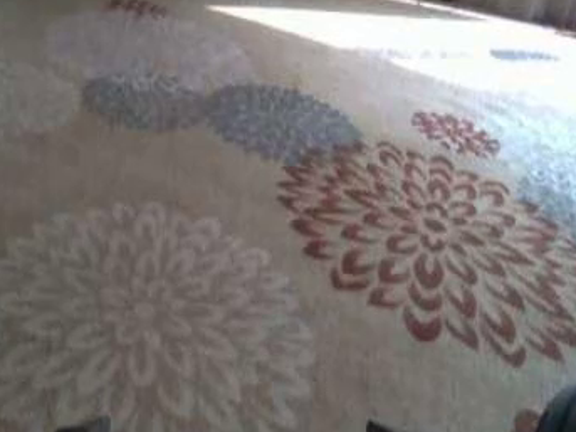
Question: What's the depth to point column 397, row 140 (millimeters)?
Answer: Depth: 1298 mm.

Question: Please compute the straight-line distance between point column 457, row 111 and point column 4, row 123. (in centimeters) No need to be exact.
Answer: 113 cm

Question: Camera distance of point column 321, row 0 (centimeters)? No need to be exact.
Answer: Point column 321, row 0 sits about 230 cm away.

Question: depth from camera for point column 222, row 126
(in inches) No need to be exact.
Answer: The camera is 46 in from point column 222, row 126.

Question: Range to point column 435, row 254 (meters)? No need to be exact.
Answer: The camera is 0.95 m from point column 435, row 254.

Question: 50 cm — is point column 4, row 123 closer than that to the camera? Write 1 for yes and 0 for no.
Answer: 0

